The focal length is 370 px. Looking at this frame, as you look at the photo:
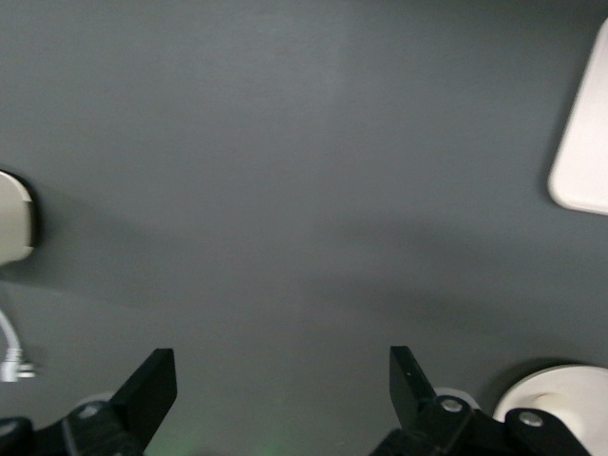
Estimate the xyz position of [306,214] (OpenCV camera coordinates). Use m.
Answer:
(-0.001, -0.024, 0.490)

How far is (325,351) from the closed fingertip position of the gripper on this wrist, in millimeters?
397

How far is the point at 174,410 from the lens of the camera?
616 millimetres

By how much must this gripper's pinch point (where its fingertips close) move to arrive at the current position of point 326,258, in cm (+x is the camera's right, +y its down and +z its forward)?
(3.7, -2.6, 34.0)

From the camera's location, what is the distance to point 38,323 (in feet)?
1.979

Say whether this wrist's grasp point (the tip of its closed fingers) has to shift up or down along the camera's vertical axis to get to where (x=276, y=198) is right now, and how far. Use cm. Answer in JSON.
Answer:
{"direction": "up", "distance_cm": 10.7}

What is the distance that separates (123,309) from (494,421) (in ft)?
1.911

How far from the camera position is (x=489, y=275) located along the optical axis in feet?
1.573

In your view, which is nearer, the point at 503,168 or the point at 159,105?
the point at 503,168

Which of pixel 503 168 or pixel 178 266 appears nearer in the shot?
pixel 503 168

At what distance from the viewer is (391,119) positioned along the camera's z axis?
44.3cm

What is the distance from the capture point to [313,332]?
1.765ft

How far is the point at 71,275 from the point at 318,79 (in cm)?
47.4

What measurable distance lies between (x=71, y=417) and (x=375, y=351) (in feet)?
1.554

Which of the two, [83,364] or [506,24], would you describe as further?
[83,364]

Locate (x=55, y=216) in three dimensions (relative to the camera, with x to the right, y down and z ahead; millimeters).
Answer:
(-374, -24, 543)

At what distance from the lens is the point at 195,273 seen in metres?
0.538

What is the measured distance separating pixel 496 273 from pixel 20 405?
827mm

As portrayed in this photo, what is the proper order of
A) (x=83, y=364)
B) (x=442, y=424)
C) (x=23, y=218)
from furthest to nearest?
(x=83, y=364)
(x=23, y=218)
(x=442, y=424)

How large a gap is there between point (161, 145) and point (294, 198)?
192 mm

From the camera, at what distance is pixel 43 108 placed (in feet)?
1.639

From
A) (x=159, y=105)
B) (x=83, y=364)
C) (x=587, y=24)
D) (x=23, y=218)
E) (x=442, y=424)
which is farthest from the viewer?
(x=83, y=364)

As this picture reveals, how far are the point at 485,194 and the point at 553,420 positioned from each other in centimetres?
40.0

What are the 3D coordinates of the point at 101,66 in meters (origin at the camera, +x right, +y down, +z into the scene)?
(-0.267, -0.215, 0.473)

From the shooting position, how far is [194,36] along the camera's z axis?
0.448 m

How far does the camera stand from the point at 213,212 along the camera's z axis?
19.99 inches

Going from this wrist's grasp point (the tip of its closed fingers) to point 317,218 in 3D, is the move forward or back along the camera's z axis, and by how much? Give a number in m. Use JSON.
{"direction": "forward", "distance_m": 0.326}
